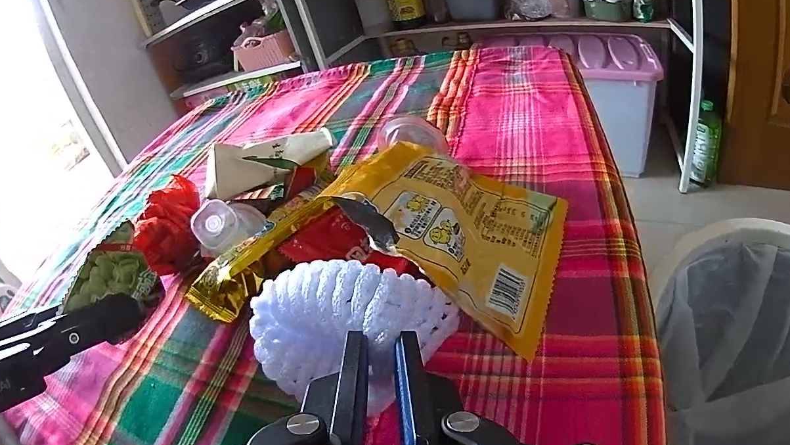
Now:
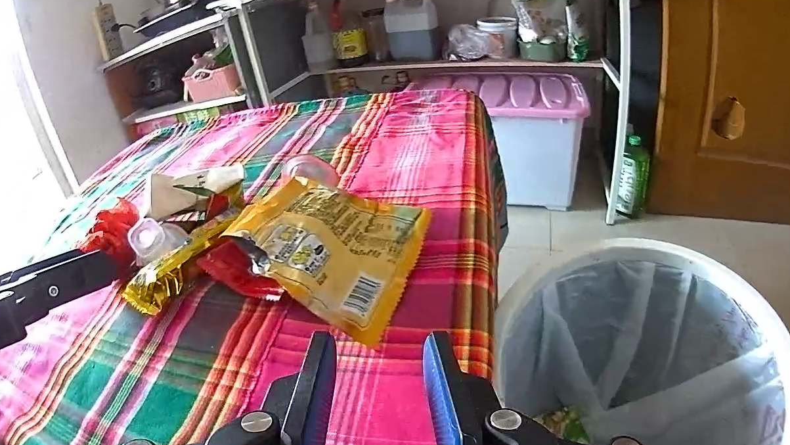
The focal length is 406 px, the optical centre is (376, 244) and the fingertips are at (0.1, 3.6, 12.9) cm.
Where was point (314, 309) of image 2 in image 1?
[463, 306]
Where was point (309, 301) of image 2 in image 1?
[457, 294]
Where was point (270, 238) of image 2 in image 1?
[395, 206]
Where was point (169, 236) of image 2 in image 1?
[242, 220]
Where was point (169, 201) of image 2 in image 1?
[239, 176]
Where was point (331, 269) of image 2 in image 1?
[470, 256]
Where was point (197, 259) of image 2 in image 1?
[281, 247]
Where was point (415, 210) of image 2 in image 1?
[545, 194]
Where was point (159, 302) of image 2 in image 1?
[235, 304]
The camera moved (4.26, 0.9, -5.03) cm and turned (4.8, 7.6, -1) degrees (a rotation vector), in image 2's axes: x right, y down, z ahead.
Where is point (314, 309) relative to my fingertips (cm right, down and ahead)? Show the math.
Match in image 1: (463, 306)
Lens distortion: small
Without the rotation = (463, 306) rotated by (-4.8, -7.6, 1) degrees = (407, 341)
Shift in x = 407 - 314 = 93 px
Pixels from centre = 407 - 376 = 31 px
Depth = (focal length * move right - pixels from centre * move ahead) / shift = (406 * 4.26 - 31 * (-5.03)) / 93 = (1729.56 - (-155.93)) / 93 = 1885.49 / 93 = 20.3 cm
Right of the camera = (x - centre x) * depth / focal length = (314 - 376) * 20.3 / 406 = -3.1 cm
Down from the camera = (y - centre y) * depth / focal length = (309 - 244) * 20.3 / 406 = 3.2 cm
Offset = (right, down, depth) - fingertips = (-3.1, 3.2, 20.3) - (0.1, 3.6, 12.9) = (-3.2, -0.4, 7.4) cm
Between the fingers? no
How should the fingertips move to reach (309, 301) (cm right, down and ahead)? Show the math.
Match in image 1: (457, 294)
Lens distortion: small
Without the rotation = (457, 294) rotated by (-4.8, -7.6, 1) degrees = (402, 329)
Shift in x = 402 - 309 = 93 px
Pixels from centre = 402 - 376 = 26 px
Depth = (focal length * move right - pixels from centre * move ahead) / shift = (406 * 4.26 - 26 * (-5.03)) / 93 = (1729.56 - (-130.78)) / 93 = 1860.34 / 93 = 20.0 cm
Right of the camera = (x - centre x) * depth / focal length = (309 - 376) * 20.0 / 406 = -3.3 cm
Down from the camera = (y - centre y) * depth / focal length = (301 - 244) * 20.0 / 406 = 2.8 cm
Offset = (right, down, depth) - fingertips = (-3.3, 2.8, 20.0) - (0.1, 3.6, 12.9) = (-3.4, -0.8, 7.1) cm
Between the fingers? no
